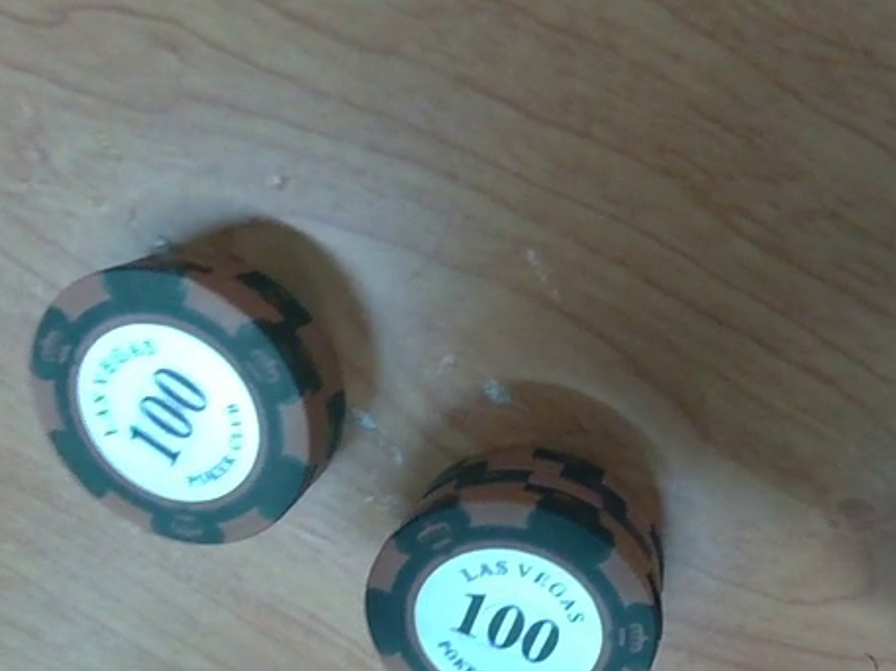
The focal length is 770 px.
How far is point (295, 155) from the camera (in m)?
0.097
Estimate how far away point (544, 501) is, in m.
0.097
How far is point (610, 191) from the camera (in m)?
0.093
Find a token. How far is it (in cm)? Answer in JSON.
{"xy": [187, 381], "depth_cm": 9.8}
